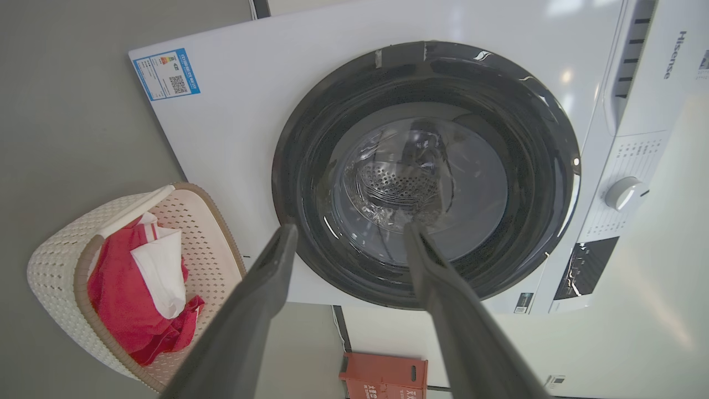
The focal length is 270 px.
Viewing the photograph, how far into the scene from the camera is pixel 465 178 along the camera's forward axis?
0.513m

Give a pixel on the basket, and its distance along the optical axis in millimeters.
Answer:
[61, 260], 283 millimeters

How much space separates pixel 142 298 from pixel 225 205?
0.816 ft

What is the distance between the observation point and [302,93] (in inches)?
17.24

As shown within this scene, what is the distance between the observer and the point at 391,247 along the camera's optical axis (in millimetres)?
636

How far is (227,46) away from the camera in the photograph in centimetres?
40.9

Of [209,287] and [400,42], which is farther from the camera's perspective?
[209,287]

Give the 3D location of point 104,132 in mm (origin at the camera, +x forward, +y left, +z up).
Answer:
(429, 401, 124)

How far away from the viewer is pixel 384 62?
376mm

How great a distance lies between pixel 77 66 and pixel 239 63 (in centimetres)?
23.9

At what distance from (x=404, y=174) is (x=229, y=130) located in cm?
34.0

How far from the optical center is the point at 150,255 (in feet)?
1.332

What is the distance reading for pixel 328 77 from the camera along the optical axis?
1.340 feet

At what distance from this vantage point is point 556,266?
23.04 inches

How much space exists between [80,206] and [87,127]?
12.3cm

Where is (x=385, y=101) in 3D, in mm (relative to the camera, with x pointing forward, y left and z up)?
(440, -51, 175)

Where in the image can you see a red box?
(384, 377)

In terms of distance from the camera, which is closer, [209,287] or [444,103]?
[444,103]
